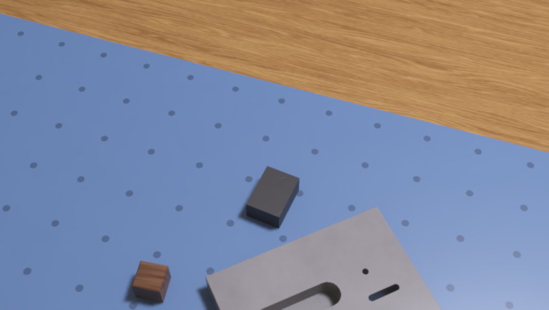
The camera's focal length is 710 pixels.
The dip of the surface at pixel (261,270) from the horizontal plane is 0 degrees.
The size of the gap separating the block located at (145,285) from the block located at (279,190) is 4 in.
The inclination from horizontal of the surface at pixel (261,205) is 0 degrees.
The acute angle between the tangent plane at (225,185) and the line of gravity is 90 degrees.
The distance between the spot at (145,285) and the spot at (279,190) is 6 in.
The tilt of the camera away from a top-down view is 35 degrees.
